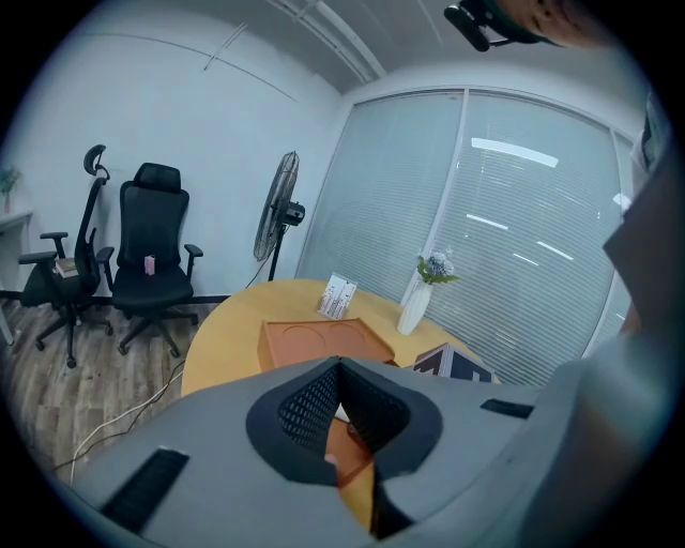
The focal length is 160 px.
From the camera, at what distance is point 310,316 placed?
500mm

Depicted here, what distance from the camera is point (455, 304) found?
0.789 m

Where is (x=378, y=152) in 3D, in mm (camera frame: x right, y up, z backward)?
(289, 993, -1121)

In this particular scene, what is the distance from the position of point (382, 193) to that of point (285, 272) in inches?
48.43

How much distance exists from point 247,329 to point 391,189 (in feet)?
3.857

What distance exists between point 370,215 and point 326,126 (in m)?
1.216

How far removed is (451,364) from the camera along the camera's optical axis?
11.1 centimetres

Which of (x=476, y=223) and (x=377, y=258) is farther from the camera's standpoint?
(x=377, y=258)

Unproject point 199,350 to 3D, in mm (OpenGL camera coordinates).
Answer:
(-269, -144, -227)

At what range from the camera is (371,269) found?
3.759 ft

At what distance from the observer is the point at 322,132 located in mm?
1376

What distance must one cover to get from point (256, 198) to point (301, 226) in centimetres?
51.7

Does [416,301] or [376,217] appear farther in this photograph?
[376,217]

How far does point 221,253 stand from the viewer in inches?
51.05

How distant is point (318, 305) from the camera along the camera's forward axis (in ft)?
1.792

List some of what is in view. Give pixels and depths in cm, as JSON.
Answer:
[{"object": "box", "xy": [311, 340], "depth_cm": 29.5}]

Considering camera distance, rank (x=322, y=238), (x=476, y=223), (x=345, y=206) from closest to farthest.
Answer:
(x=476, y=223) → (x=345, y=206) → (x=322, y=238)

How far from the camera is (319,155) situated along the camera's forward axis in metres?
1.449
